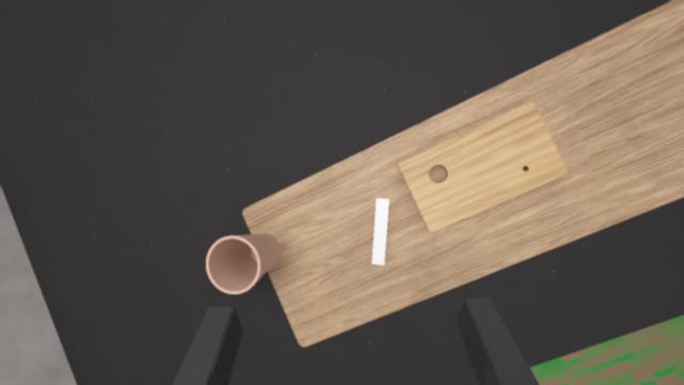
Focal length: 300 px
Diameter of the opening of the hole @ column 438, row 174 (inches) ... 1
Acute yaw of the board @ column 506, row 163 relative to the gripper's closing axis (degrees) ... 23
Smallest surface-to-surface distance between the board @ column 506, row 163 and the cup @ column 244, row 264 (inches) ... 8
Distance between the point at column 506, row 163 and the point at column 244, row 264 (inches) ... 14
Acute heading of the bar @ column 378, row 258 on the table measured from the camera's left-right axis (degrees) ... 86
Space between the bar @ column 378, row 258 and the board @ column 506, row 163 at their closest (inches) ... 1
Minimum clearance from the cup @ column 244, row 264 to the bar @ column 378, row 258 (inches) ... 5
